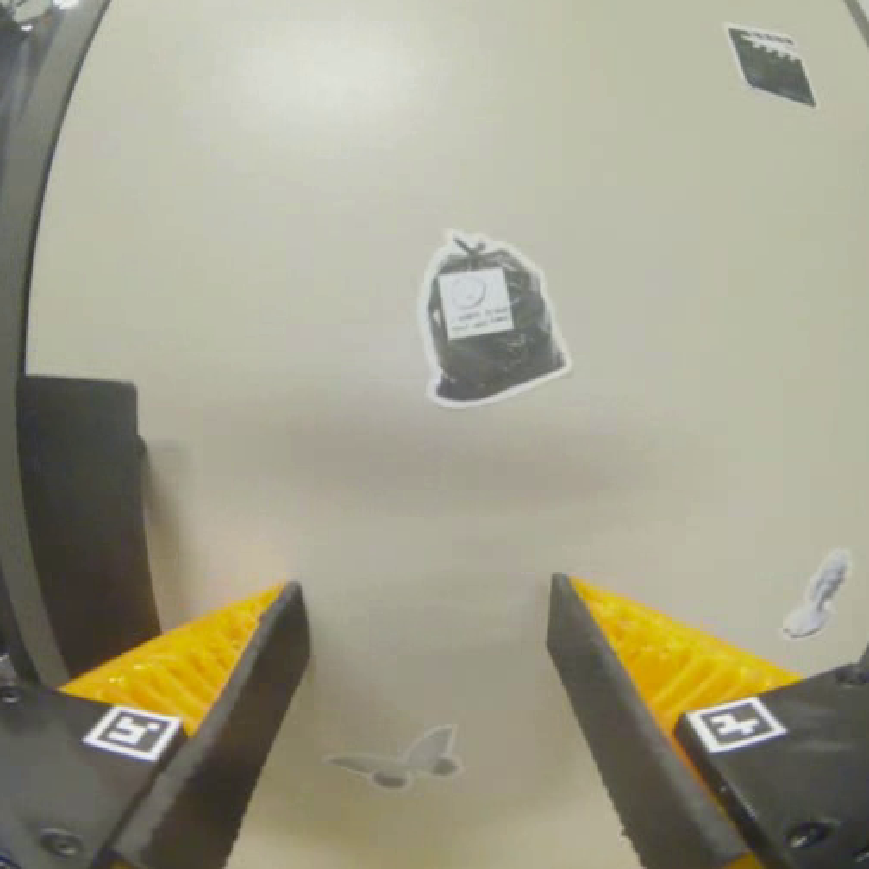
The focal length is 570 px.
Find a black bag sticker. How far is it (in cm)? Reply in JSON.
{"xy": [488, 314], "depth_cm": 16.4}
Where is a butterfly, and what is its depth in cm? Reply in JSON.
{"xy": [428, 757], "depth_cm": 15.7}
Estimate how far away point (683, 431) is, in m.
0.169
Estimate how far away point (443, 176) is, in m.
0.164
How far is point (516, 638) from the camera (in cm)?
16.1
